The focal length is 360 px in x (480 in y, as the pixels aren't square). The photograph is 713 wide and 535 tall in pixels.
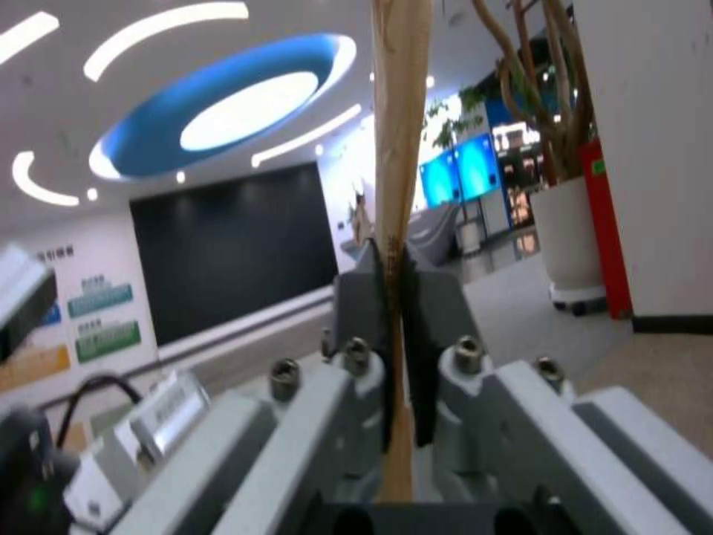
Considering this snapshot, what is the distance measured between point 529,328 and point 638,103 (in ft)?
2.48

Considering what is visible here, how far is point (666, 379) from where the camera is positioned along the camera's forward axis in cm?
87.4

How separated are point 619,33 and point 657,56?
13.4cm

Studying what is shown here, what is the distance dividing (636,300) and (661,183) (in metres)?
0.31

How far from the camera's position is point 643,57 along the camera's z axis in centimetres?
111.0

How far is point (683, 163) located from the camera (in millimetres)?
1067

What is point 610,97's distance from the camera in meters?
1.21

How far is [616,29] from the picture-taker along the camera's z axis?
3.800 feet

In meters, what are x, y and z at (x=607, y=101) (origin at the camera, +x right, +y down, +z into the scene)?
(0.871, -0.428, 1.220)

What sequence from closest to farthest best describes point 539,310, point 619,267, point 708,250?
point 708,250, point 619,267, point 539,310

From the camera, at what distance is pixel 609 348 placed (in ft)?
3.74

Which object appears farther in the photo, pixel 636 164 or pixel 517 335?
pixel 517 335

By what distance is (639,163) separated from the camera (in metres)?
1.17

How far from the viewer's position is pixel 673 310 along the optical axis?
3.762 feet

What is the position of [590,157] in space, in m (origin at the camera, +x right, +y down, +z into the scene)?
(0.944, -0.330, 1.422)

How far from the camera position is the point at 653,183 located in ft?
3.75

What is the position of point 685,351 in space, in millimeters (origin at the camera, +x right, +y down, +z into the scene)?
(890, 174, 950)

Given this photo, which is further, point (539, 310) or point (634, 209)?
point (539, 310)

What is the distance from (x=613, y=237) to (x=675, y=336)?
16.83 inches

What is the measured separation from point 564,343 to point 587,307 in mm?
331

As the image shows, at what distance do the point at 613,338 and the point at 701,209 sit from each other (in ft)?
1.23

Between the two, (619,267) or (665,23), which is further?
(619,267)

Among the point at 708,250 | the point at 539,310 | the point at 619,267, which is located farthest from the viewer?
the point at 539,310
